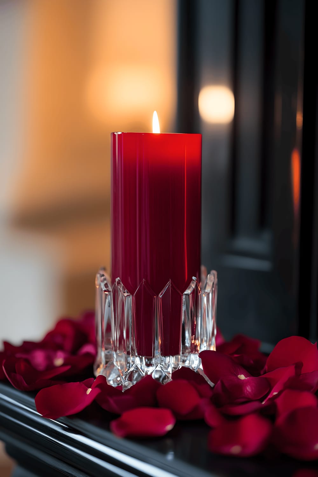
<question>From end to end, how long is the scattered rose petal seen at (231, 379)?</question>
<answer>2.1in.</answer>
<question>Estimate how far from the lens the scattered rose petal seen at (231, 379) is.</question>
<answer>21.1in.</answer>
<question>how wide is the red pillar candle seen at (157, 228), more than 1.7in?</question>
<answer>Yes.</answer>
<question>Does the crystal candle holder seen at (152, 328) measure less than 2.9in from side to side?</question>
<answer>No.</answer>
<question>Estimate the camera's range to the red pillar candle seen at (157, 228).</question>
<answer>22.0in.</answer>
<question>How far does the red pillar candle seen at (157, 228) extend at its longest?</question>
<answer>6.6in.</answer>
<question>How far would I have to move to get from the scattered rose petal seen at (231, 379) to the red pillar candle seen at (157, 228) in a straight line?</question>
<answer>4.9in.</answer>
